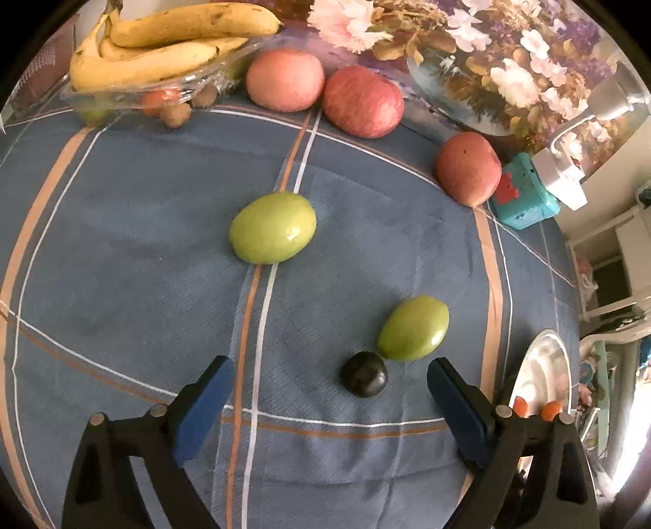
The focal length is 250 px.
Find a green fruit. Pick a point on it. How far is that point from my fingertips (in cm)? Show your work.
Where the fingertips would meet: at (328, 350), depth ≈ 13.1 cm
Green fruit: at (276, 224), depth ≈ 12.7 cm
Ahead = object depth − fingertip depth = 12.7 − 13.1 = -0.4 cm
Right of the fingertips ≈ -2.7 cm
Down from the fingertips ≈ -6.7 cm
Distance = √(ahead² + right² + down²) = √((-0.4)² + (-2.7)² + (-6.7)²) = 7.2 cm
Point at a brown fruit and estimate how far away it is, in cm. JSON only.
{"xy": [175, 114], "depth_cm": 13.7}
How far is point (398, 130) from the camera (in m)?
0.244
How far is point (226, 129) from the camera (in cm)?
16.5
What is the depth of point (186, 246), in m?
0.135
